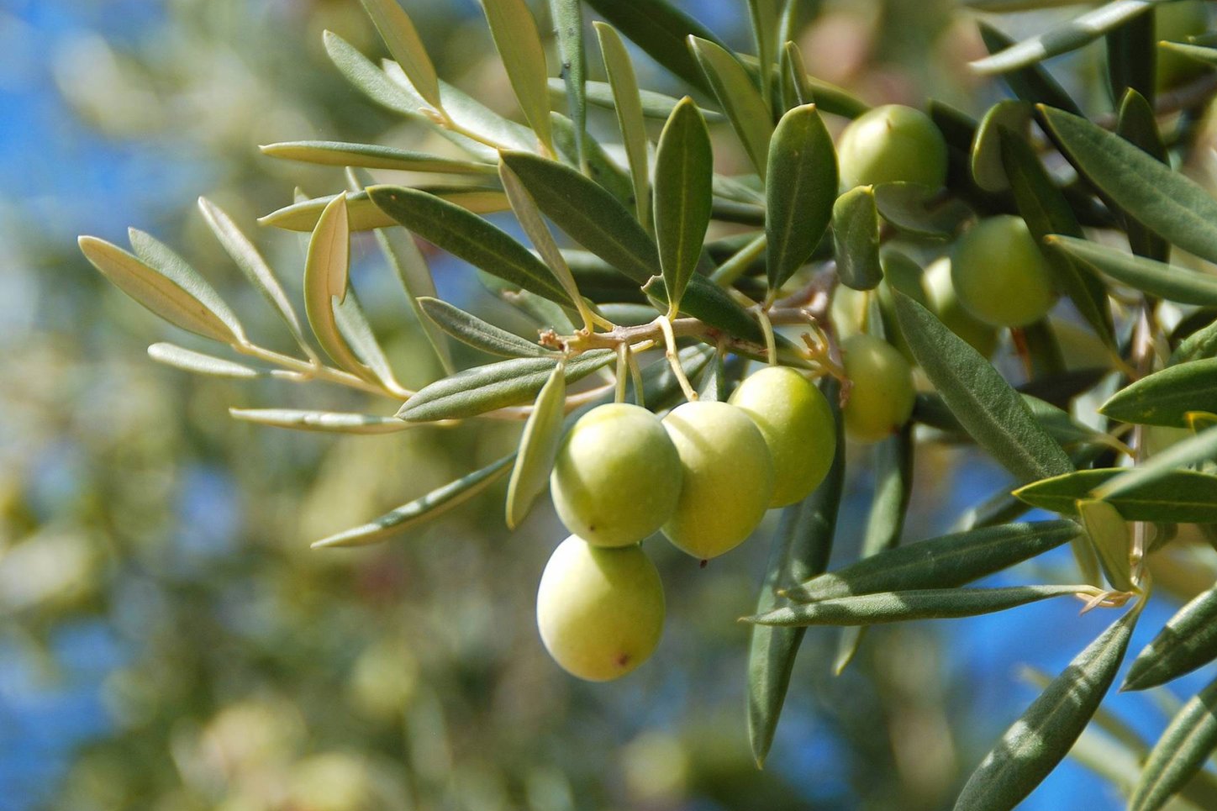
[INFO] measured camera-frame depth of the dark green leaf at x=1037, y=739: 26.0 cm
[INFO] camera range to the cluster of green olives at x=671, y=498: 24.9 cm
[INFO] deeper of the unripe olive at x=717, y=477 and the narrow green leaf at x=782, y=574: the narrow green leaf
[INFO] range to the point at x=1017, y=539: 27.2 cm
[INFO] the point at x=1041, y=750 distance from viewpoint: 25.9 cm
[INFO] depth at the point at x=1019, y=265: 29.7 cm
